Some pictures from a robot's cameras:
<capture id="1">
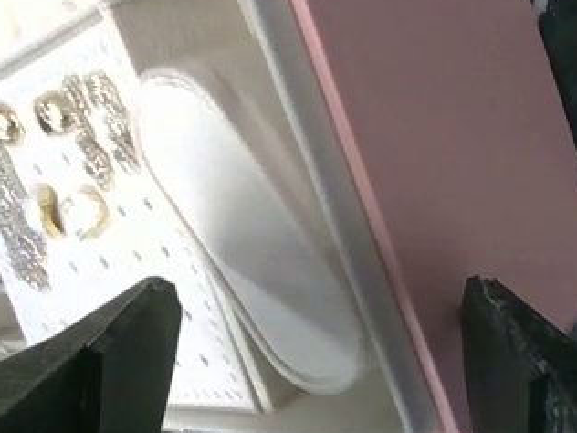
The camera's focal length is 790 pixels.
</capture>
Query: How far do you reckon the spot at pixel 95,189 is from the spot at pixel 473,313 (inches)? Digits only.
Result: 4.2
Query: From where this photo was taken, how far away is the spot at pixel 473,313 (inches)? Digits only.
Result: 5.0
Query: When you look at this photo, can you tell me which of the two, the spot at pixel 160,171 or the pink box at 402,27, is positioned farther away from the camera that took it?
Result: spot at pixel 160,171
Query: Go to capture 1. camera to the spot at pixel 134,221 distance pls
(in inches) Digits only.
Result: 7.6
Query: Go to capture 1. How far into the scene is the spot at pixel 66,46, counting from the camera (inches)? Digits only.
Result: 7.4
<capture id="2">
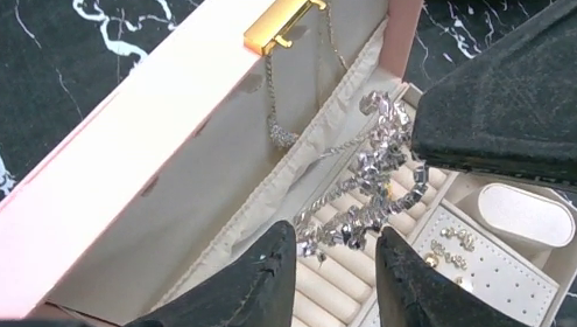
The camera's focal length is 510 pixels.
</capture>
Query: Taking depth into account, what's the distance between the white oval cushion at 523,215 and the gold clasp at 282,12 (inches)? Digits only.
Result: 9.5
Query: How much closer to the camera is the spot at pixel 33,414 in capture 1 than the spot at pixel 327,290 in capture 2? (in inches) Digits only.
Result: 8.6
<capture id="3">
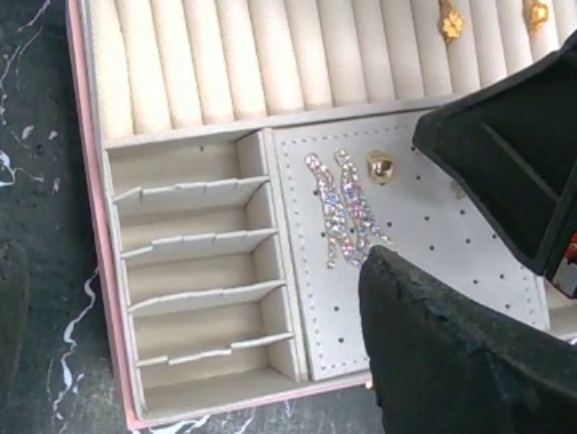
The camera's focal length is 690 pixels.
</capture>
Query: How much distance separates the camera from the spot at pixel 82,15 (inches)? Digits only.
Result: 9.1
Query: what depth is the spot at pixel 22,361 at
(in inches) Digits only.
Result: 12.2
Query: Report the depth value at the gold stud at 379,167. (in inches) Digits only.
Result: 11.0
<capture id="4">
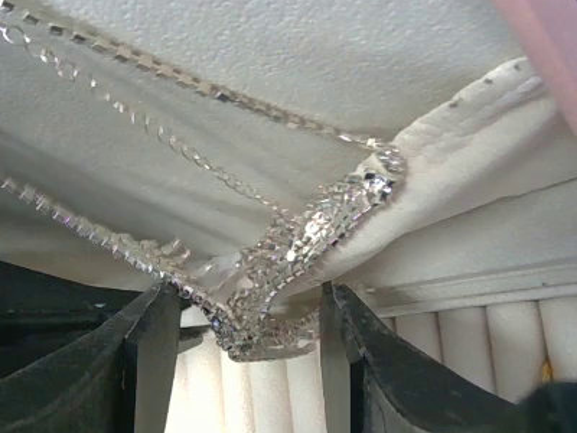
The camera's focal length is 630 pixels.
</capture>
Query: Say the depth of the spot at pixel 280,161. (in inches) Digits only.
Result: 5.3
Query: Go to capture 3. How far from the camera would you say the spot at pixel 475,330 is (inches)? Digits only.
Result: 3.9
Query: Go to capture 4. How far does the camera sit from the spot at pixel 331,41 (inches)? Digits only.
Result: 4.1
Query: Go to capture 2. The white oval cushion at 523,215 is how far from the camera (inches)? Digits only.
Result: 12.5
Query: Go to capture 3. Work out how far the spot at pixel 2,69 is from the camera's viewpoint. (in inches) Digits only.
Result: 12.0
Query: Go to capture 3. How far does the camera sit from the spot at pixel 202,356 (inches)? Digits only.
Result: 10.0
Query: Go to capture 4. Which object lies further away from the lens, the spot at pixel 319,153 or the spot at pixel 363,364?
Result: spot at pixel 319,153
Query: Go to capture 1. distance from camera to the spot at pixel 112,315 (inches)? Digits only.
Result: 4.8
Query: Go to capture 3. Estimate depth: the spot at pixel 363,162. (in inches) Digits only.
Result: 10.9
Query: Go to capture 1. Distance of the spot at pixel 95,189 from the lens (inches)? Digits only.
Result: 7.8
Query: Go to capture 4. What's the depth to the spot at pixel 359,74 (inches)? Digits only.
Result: 4.4
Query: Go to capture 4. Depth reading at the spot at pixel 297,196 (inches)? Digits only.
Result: 5.7
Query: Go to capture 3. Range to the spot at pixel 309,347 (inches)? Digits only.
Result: 10.4
